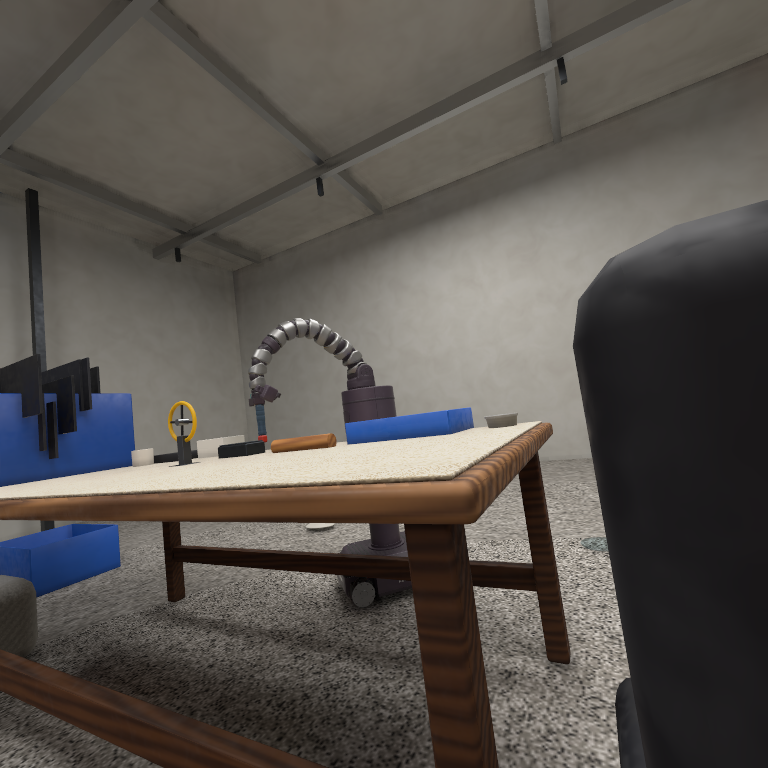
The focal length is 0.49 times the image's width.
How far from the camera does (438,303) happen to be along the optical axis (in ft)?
20.784

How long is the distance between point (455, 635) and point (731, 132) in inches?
263.78

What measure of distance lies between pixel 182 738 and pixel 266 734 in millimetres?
499

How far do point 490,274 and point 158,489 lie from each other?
19.374 ft

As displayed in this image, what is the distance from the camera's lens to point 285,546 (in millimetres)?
2998

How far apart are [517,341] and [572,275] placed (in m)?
1.145

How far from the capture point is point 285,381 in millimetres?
7796

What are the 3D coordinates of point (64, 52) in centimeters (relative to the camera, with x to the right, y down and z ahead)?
(-275.4, -285.8, 336.6)

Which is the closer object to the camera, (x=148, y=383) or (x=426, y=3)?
(x=426, y=3)

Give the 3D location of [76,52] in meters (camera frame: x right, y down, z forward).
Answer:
(-2.576, -2.777, 3.271)

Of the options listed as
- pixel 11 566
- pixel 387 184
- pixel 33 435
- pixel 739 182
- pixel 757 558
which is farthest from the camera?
pixel 387 184

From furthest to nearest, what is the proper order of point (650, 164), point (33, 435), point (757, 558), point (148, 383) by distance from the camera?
point (148, 383) → point (650, 164) → point (33, 435) → point (757, 558)

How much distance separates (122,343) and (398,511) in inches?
283.44

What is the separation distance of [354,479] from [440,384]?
5.825 metres

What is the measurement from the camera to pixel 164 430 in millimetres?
6655

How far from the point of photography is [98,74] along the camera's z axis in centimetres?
376.1

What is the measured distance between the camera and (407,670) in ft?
4.420

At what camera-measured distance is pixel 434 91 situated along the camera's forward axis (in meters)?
4.466

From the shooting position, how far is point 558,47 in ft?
12.653

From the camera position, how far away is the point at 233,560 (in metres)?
1.996

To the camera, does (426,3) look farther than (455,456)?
Yes

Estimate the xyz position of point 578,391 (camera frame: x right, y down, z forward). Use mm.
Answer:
(2672, 103, 5365)

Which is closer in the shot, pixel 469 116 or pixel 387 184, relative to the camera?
pixel 469 116
